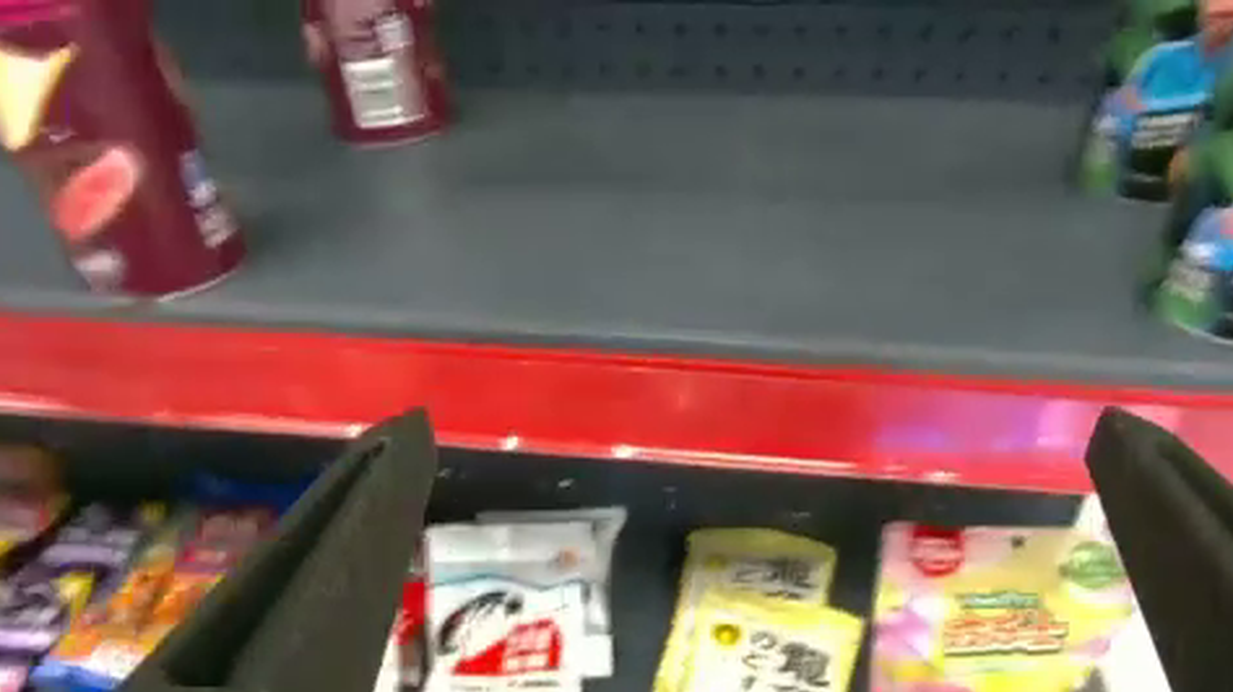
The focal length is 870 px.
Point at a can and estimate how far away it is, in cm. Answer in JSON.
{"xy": [61, 61], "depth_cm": 29.6}
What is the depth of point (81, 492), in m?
0.900
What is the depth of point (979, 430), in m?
0.323
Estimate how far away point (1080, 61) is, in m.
0.521
